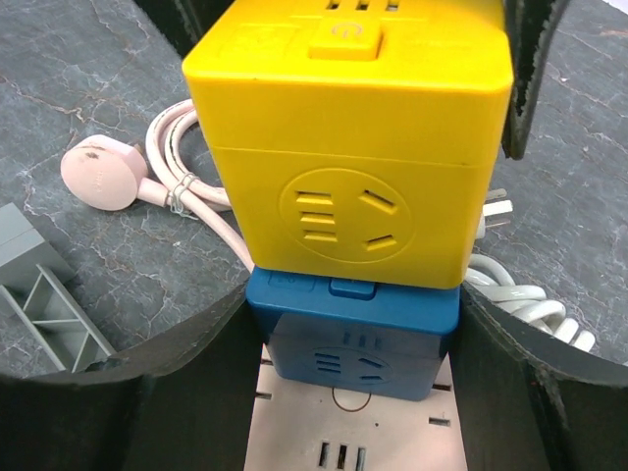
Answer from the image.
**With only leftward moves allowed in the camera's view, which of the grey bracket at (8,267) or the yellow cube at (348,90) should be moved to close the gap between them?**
The yellow cube.

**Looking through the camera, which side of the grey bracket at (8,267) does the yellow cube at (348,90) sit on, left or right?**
Right.

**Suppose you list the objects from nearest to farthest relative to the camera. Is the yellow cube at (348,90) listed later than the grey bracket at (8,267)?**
No.

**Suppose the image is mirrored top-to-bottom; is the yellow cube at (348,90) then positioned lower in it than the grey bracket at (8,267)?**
Yes.

